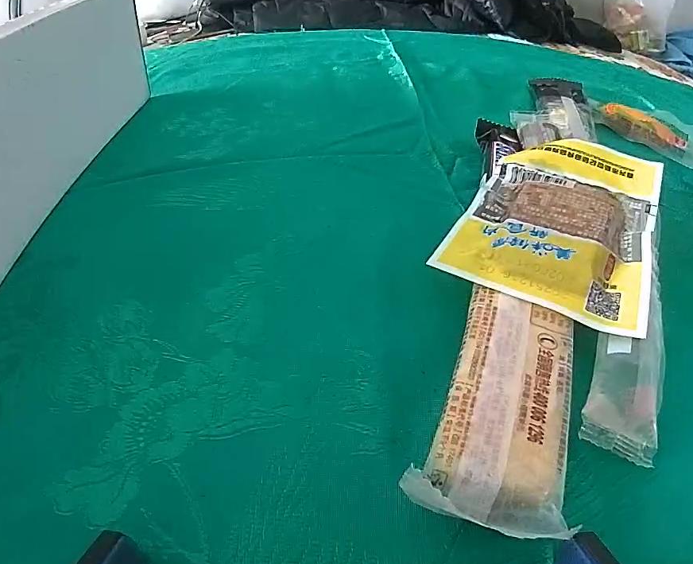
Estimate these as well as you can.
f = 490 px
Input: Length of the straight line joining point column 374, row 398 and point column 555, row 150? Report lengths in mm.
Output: 138
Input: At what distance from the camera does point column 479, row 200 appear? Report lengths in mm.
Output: 182
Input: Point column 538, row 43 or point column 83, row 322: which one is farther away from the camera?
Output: point column 538, row 43
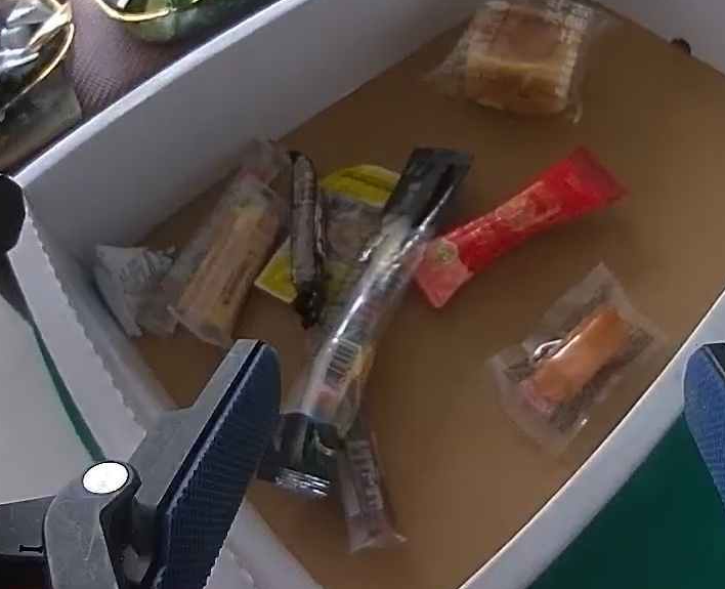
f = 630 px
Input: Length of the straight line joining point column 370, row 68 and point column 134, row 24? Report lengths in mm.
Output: 322
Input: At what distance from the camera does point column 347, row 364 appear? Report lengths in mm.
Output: 311
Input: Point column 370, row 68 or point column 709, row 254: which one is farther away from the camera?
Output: point column 370, row 68
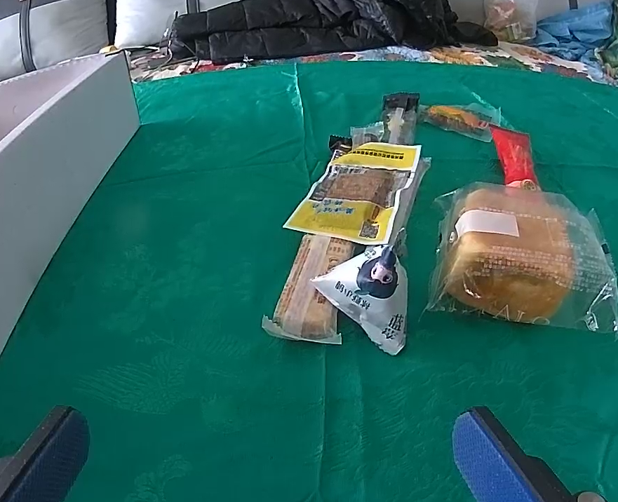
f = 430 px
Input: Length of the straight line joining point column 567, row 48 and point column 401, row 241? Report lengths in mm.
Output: 1305
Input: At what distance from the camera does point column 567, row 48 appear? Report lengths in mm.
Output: 1097
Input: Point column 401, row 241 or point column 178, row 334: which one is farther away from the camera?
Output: point column 401, row 241
